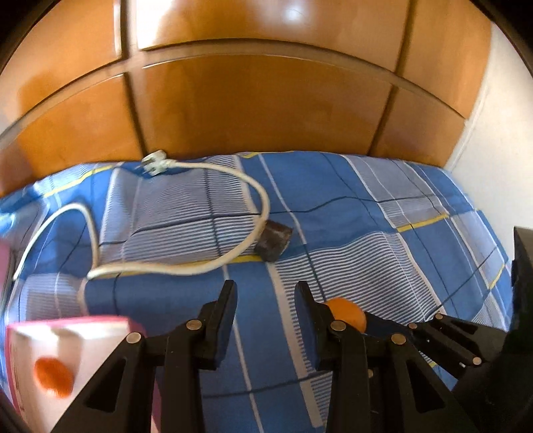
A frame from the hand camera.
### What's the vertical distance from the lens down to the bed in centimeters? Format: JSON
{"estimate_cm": 15.5}

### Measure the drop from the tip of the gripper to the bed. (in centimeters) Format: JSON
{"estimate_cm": 2.9}

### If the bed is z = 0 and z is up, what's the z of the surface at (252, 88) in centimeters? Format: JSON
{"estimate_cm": 8.0}

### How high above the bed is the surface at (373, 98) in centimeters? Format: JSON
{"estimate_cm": 9.5}

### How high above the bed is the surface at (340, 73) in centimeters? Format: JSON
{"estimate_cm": 12.0}

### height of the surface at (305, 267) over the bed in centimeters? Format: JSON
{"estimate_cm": 0.0}

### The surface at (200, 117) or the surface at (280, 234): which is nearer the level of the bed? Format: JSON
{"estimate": "surface at (280, 234)"}

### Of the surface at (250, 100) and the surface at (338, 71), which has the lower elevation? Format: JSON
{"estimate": "surface at (250, 100)"}

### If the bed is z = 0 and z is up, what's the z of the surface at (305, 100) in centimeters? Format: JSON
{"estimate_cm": 6.7}

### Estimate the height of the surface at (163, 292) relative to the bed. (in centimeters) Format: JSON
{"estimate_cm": 0.0}

